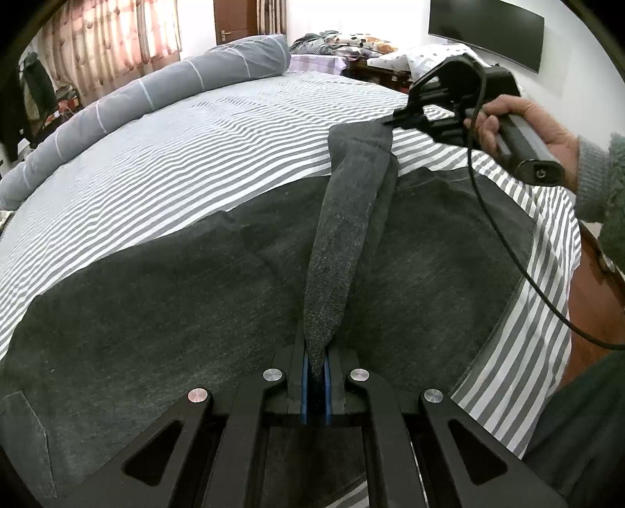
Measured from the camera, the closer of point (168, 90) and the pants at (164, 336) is the pants at (164, 336).
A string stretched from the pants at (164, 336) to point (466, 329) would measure 20 centimeters.
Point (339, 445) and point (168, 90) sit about 100 centimeters from each other.
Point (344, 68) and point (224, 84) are 139 centimeters apart.
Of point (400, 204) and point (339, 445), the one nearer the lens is point (339, 445).
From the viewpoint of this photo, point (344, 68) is 152 centimeters away.
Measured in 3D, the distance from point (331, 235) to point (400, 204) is 10 centimeters.
